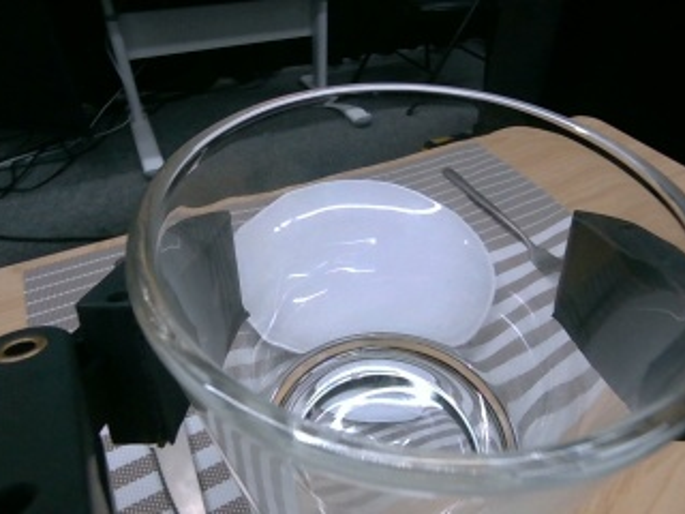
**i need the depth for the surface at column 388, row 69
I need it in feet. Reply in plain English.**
From the look of it, the surface at column 388, row 69 is 6.9ft from the camera.

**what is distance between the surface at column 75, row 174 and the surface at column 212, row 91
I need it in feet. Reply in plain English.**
Going straight from the surface at column 75, row 174 to the surface at column 212, row 91 covers 2.2ft.

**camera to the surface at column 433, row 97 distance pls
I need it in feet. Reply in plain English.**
The estimated depth of the surface at column 433, row 97 from the camera is 0.5ft.

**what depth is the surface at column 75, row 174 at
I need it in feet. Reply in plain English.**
The camera sees the surface at column 75, row 174 at a depth of 5.2ft.

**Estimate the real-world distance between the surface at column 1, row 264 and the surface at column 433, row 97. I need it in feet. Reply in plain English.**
The actual distance between the surface at column 1, row 264 and the surface at column 433, row 97 is close to 4.8ft.

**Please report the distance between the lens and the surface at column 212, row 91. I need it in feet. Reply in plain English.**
From the look of it, the surface at column 212, row 91 is 6.5ft from the camera.

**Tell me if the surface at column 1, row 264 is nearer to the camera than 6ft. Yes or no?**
yes

